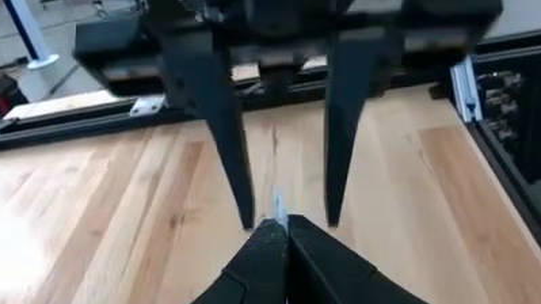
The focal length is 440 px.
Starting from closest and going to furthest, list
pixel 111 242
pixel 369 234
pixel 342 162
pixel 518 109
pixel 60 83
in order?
1. pixel 342 162
2. pixel 369 234
3. pixel 111 242
4. pixel 518 109
5. pixel 60 83

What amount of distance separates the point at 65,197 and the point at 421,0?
51.1cm

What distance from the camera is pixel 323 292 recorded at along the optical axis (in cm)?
7.2

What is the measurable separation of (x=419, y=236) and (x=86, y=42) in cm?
31.9

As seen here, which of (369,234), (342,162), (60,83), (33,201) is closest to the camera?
(342,162)

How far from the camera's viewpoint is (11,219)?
1.760ft

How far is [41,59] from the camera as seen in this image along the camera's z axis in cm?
393.0

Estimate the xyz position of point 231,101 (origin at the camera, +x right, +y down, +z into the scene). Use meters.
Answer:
(-0.017, -0.022, 0.187)

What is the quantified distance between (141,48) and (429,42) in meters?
0.12

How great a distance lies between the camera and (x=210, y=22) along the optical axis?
18.9 centimetres

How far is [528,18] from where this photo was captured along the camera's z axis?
2.43 meters

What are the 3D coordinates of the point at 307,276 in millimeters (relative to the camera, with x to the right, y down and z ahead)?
(7, 23, 82)

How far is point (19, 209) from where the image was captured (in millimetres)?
551

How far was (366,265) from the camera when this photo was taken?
78mm

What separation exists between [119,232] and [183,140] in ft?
0.60

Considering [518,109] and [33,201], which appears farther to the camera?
[518,109]

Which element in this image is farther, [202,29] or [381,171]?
[381,171]

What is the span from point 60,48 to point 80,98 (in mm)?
3752

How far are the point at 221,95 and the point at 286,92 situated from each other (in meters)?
0.46

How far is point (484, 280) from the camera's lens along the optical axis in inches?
13.59

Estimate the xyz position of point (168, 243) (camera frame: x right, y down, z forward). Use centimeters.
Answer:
(-10.5, 9.4, 44.6)

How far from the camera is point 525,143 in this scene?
0.64 m

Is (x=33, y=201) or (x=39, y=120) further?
(x=39, y=120)
